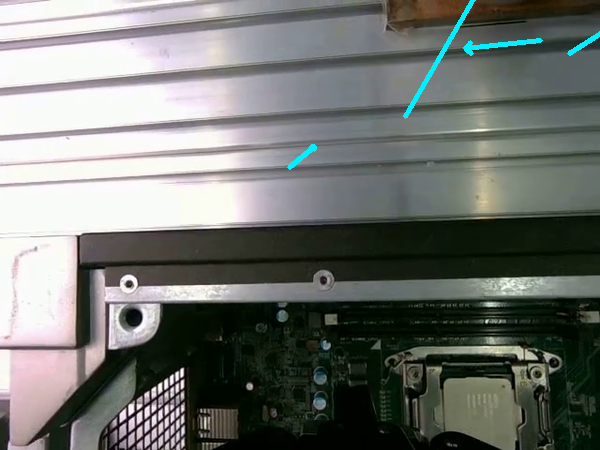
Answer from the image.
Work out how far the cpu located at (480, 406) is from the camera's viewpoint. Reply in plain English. Roughly 0.21 m from the viewpoint.
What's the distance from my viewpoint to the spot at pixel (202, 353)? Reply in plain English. Maybe 0.23 m.
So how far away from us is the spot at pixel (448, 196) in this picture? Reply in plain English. It's 0.27 m away.
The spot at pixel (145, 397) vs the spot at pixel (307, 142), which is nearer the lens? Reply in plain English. The spot at pixel (145, 397) is closest.
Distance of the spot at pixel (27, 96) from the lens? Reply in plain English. 0.29 m from the camera.
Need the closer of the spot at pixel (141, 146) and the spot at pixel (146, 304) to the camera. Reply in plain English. The spot at pixel (146, 304) is the nearer one.
